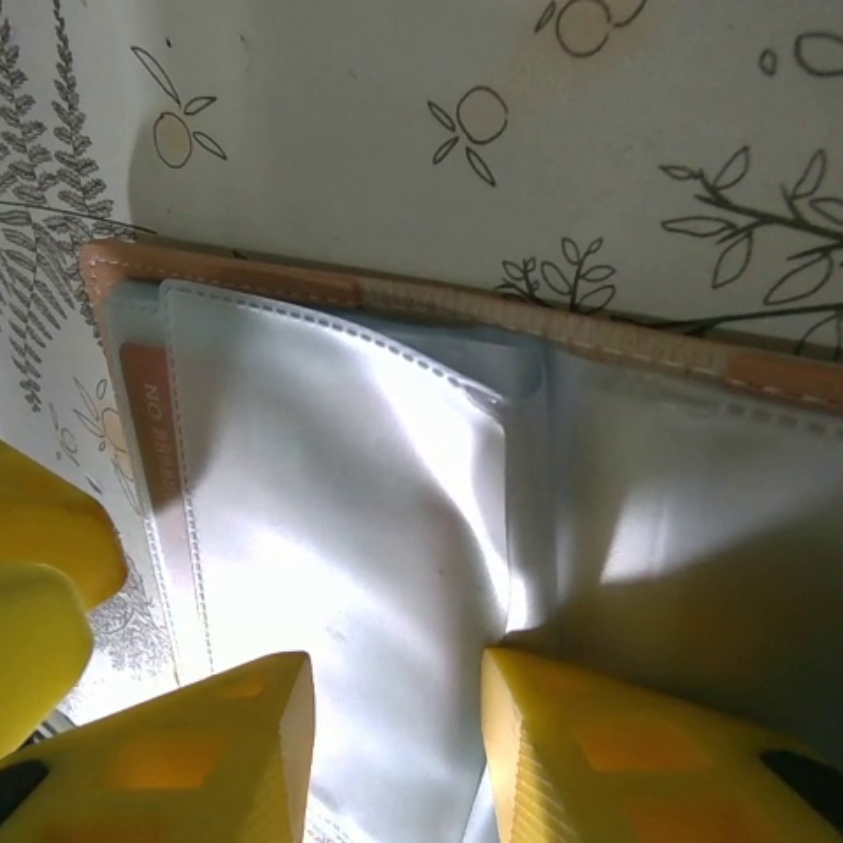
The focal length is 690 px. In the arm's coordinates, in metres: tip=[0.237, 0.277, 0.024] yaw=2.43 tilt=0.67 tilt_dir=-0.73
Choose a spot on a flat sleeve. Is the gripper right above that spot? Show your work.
Flat sleeve: at (336, 527)
Where the gripper would land: (433, 651)
Gap right in the image ~ -0.017 m
Gap up in the image ~ 0.015 m
Image right, in the arm's axes = (cos(yaw), sin(yaw)) = (cos(2.43), sin(2.43)) = (-0.757, 0.653)
Image up, in the arm's axes = (-sin(yaw), cos(yaw)) = (-0.653, -0.757)
Move = gap right * image right + gap up * image up = -0.017 * (-0.757, 0.653) + 0.015 * (-0.653, -0.757) = (0.003, -0.022) m
Target = tip + move = (0.237, 0.277) + (0.003, -0.022) = (0.240, 0.255) m
Length of the move = sqrt(0.003**2 + (-0.022)**2) = 0.022 m
Lined up (within 0.02 m)? 0.022 >= 0.02, so no
